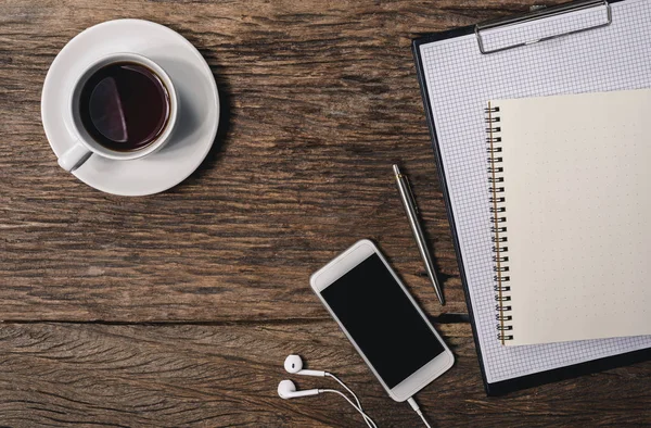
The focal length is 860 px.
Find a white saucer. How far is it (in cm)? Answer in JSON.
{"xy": [189, 107], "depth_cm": 74.1}
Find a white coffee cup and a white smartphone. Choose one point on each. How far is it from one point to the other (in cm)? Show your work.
White coffee cup: pixel (89, 141), depth ≈ 70.7 cm
White smartphone: pixel (382, 319), depth ≈ 78.4 cm
Offset in the image plane ≈ 29.0 cm
Depth offset = 78.4 - 70.7 = 7.7 cm
Straight-line distance = sqrt(offset in the image plane^2 + depth offset^2) = sqrt(29.0^2 + 7.7^2) = 30.0 cm
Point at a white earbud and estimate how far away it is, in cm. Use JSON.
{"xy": [292, 392], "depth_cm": 78.7}
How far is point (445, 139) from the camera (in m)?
0.766
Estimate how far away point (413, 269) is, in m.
0.783
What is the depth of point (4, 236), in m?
0.789
